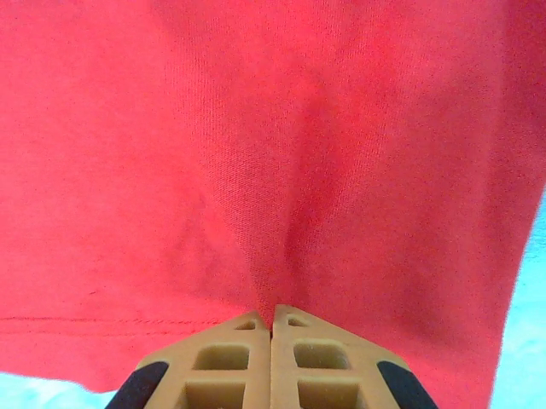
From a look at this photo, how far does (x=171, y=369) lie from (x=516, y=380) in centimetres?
12.1

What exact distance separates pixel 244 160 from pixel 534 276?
100mm

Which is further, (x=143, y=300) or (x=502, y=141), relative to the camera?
(x=143, y=300)

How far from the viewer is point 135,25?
3.93 inches

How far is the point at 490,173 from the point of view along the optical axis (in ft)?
0.33

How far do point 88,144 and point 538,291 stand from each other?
6.22 inches

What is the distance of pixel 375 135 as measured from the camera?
0.10 meters

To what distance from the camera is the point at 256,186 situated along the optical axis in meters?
0.10

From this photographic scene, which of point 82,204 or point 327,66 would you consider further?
point 82,204

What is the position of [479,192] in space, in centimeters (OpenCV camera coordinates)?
(6.5, -0.3, 10.3)

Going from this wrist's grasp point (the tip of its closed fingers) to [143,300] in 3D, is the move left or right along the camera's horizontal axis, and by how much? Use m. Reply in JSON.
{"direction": "left", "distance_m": 0.048}

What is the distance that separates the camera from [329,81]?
100mm

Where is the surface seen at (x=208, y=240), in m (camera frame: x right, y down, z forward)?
(-0.022, 0.013, 0.116)

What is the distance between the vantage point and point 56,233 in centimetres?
12.4

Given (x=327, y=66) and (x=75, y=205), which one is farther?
(x=75, y=205)

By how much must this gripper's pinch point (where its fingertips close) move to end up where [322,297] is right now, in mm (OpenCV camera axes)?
(16, -2, 18)

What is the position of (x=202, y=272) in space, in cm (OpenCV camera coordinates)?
(-2.4, 2.5, 11.8)

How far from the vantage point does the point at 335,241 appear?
109mm

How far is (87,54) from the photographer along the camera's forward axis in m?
0.10

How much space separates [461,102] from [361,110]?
2.9 cm

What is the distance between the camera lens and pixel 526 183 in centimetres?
10.0

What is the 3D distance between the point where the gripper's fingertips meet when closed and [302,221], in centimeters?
3.2

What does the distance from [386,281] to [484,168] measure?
46mm

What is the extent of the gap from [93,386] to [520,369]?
160 mm

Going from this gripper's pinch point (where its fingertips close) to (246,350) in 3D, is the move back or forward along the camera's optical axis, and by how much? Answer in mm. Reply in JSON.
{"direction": "back", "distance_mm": 22}
